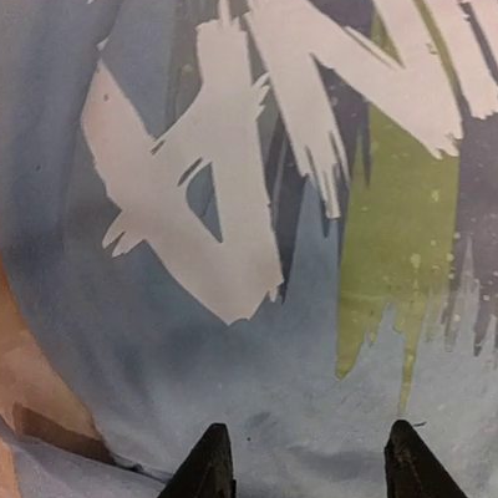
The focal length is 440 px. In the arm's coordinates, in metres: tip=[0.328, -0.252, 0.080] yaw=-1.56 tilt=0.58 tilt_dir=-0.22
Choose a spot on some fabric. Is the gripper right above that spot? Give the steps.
Fabric: pixel (277, 372)
Going straight down, the gripper lands at: (281, 376)
Gap right in the picture ≈ -0.002 m
Gap up in the picture ≈ 0.001 m
Picture right, in the arm's axes = (cos(yaw), sin(yaw)) = (cos(-1.56), sin(-1.56)) = (0.011, -1.000)
Picture up, in the arm's axes = (-sin(yaw), cos(yaw)) = (1.000, 0.011)
Move = gap right × picture right + gap up × picture up = -0.002 × (0.011, -1.000) + 0.001 × (1.000, 0.011) = (0.001, 0.002) m
Target = tip + move = (0.328, -0.252) + (0.001, 0.002) = (0.329, -0.250) m
Length of the move = √(0.001² + 0.002²) = 0.002 m
Lined up (within 0.02 m)? 0.002 < 0.02, so yes
